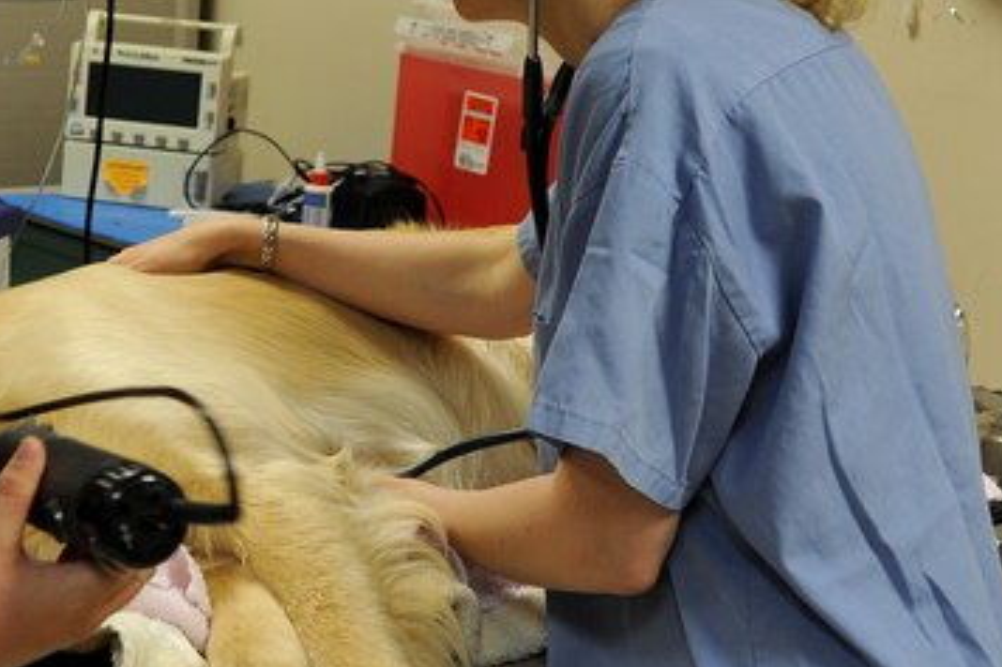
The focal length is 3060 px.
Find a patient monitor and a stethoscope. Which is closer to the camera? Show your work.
Patient monitor: at (153, 111), depth ≈ 398.5 cm
Stethoscope: at (536, 83), depth ≈ 224.8 cm
Depths: 224.8 < 398.5
Closer: stethoscope
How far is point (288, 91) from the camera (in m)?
4.293
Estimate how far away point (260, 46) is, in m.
4.344
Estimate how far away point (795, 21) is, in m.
2.058
